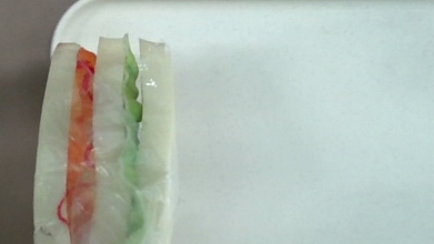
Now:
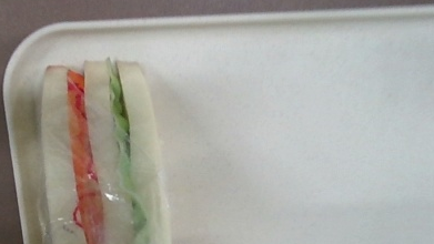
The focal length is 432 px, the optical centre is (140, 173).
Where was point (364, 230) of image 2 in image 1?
[360, 185]
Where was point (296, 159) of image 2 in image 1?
[305, 120]
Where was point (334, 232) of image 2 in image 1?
[334, 186]
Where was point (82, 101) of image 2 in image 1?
moved
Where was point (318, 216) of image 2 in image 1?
[320, 172]
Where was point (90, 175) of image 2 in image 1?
moved
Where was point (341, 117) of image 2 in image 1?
[345, 84]
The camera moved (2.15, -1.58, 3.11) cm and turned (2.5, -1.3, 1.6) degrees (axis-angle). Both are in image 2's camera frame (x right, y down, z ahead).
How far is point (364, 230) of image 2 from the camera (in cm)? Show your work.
Same point in image 1: (360, 185)
Lens distortion: small
With the camera's turn undone = (360, 185) rotated by (-2.5, 1.3, -1.6) degrees = (373, 198)
Disparity in y = 198 − 230 = -32 px
Pixels from centre = 198 − 173 = 25 px
Depth = (focal length × move down − pixels from centre × move ahead) ÷ disparity = (432 × (-1.58) − 25 × 3.11) ÷ (-32) = (-682.56 − 77.75) ÷ (-32) = -760.31 ÷ (-32) = 23.8 cm
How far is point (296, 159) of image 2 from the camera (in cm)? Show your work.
Same point in image 1: (305, 120)
Lens distortion: small
With the camera's turn undone = (305, 120) rotated by (-2.5, 1.3, -1.6) degrees = (314, 134)
Disparity in y = 134 − 159 = -25 px
Pixels from centre = 134 − 173 = -39 px
Depth = (focal length × move down − pixels from centre × move ahead) ÷ disparity = (432 × (-1.58) − (-39) × 3.11) ÷ (-25) = (-682.56 − (-121.29)) ÷ (-25) = -561.27 ÷ (-25) = 22.5 cm
